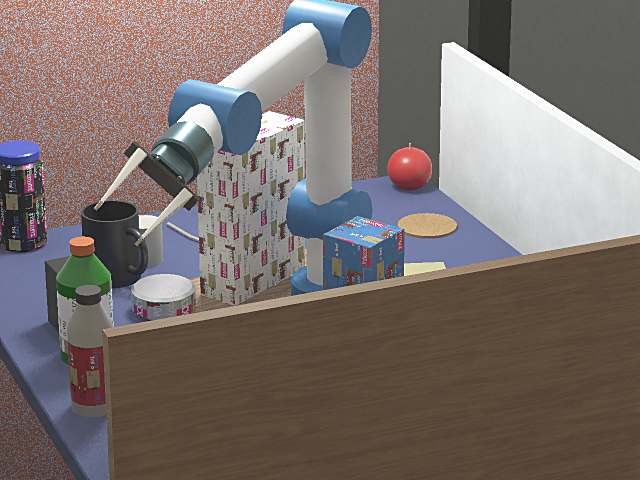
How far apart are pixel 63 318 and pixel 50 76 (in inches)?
24.98

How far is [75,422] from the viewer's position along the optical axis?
244.4 centimetres

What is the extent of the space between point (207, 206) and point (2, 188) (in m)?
0.335

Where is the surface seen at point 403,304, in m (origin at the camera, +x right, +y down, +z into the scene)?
(0.090, 0.070, 2.223)

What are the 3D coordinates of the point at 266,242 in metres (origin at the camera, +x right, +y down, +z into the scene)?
(-0.072, 0.003, 2.764)

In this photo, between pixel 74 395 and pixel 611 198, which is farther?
pixel 611 198

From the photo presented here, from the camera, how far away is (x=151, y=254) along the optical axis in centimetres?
285.4

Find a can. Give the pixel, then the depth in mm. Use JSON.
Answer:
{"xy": [163, 297], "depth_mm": 2685}

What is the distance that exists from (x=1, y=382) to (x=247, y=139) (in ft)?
3.014

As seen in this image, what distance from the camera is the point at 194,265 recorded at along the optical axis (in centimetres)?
286.6

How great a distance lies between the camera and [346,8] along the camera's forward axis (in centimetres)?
256.8

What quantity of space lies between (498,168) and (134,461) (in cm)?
103.6

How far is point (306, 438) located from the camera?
2.238m

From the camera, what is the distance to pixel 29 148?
287.6 centimetres

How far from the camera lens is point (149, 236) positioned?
2.842 meters

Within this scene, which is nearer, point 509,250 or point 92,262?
point 92,262

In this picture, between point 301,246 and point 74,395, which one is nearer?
point 74,395

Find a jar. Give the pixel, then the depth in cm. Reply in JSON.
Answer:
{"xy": [22, 197], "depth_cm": 287.1}

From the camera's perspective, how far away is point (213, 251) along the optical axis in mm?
2733
